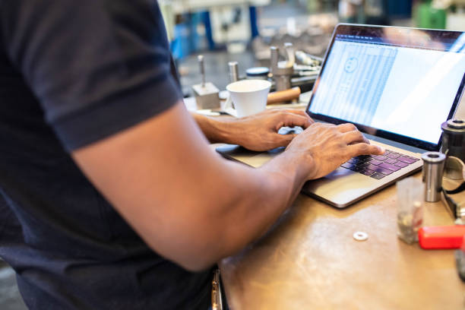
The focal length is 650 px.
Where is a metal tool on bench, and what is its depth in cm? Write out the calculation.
Position in the image: (205, 90)
Endpoints: (199, 55), (209, 108)
Size in pixels = √((209 - 199)² + (108 - 55)²) = 54 px
Physical size ≈ 14.3 cm
Depth = focal length × physical size / size in pixels = 650 × 14.3 / 54 = 172.1 cm
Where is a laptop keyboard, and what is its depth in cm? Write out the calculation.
Position in the image: (379, 163)
Endpoints: (341, 166), (419, 159)
Size in pixels = √((419 - 341)² + (166 - 159)²) = 78 px
Physical size ≈ 14.5 cm
Depth = focal length × physical size / size in pixels = 650 × 14.5 / 78 = 120.8 cm
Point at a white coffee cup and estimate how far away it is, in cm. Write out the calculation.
Position in the image: (249, 96)
Endpoints: (232, 101), (269, 90)
Size in pixels = √((269 - 232)² + (101 - 90)²) = 39 px
Physical size ≈ 8.7 cm
Depth = focal length × physical size / size in pixels = 650 × 8.7 / 39 = 145.0 cm
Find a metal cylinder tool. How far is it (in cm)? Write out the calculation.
Position in the image: (433, 175)
Endpoints: (432, 201), (433, 152)
Size in pixels = √((433 - 432)² + (201 - 152)²) = 49 px
Physical size ≈ 8.3 cm
Depth = focal length × physical size / size in pixels = 650 × 8.3 / 49 = 110.1 cm
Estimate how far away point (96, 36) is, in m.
0.81
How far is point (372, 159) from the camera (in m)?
1.23
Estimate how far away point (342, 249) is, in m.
1.01
